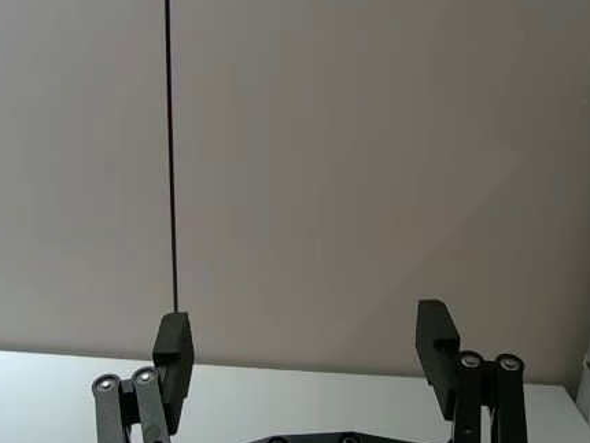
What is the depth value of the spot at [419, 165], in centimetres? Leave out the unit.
51.9
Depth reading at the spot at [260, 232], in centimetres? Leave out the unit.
55.6
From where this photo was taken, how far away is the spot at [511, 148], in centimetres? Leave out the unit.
50.7
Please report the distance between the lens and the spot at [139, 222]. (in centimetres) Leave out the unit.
55.9
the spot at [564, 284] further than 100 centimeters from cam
no
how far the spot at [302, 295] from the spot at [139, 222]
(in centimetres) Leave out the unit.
18.7
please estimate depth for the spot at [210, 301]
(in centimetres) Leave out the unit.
59.0
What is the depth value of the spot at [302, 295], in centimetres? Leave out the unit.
58.1
